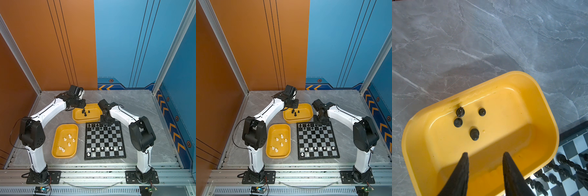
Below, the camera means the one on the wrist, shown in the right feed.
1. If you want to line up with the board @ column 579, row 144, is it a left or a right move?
Confirmed: right.
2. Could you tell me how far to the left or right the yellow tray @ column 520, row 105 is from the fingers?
I'd say 8.2 cm right.
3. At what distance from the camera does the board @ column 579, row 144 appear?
Roughly 25.9 cm from the viewpoint.
